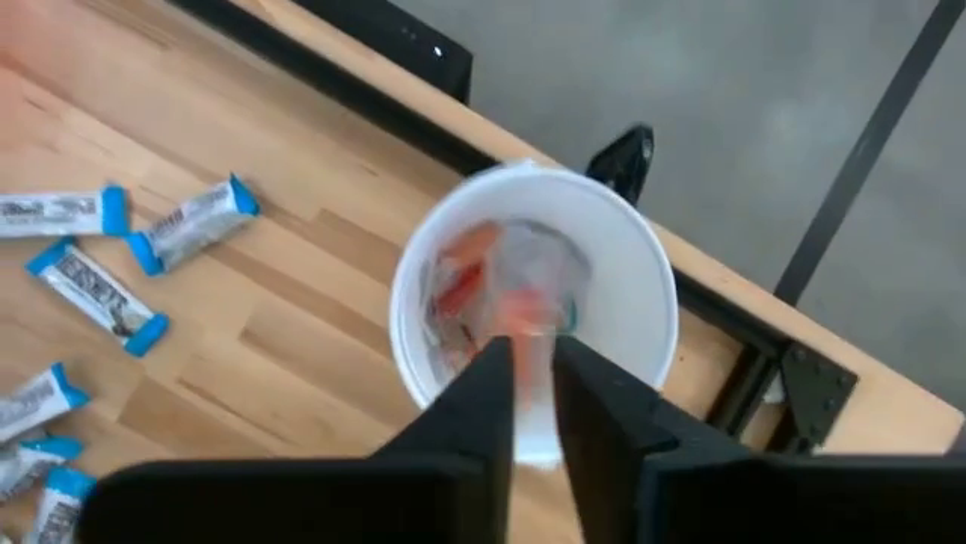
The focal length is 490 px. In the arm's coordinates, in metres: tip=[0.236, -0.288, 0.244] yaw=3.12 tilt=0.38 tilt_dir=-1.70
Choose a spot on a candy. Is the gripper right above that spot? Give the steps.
Candy: at (62, 265)
Where the gripper would land: (497, 306)
Error right in the image ≈ -0.297 m
Error up in the image ≈ 0.028 m
Image right, in the arm's axes = (cos(yaw), sin(yaw)) = (cos(3.12), sin(3.12)) = (-1.000, 0.022)
Image up, in the arm's axes = (-sin(yaw), cos(yaw)) = (-0.022, -1.000)
Move = error right · image right + error up · image up = -0.297 · (-1.000, 0.022) + 0.028 · (-0.022, -1.000) = (0.296, -0.035) m
Target = tip + move = (0.236, -0.288) + (0.296, -0.035) = (0.532, -0.323) m
Distance to move = √(0.296² + (-0.035)²) = 0.298 m
Lined up (within 0.02 m)? 0.298 ≥ 0.02, so no
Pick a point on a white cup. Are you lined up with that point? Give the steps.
White cup: at (518, 191)
Where the gripper would land: (497, 306)
Error right in the image ≈ 0.008 m
Error up in the image ≈ 0.063 m
Image right, in the arm's axes = (cos(yaw), sin(yaw)) = (cos(3.12), sin(3.12)) = (-1.000, 0.022)
Image up, in the arm's axes = (-sin(yaw), cos(yaw)) = (-0.022, -1.000)
Move = error right · image right + error up · image up = 0.008 · (-1.000, 0.022) + 0.063 · (-0.022, -1.000) = (-0.009, -0.063) m
Target = tip + move = (0.236, -0.288) + (-0.009, -0.063) = (0.227, -0.351) m
Distance to move = √((-0.009)² + (-0.063)²) = 0.064 m
Lined up (within 0.02 m)? 0.064 ≥ 0.02, so no
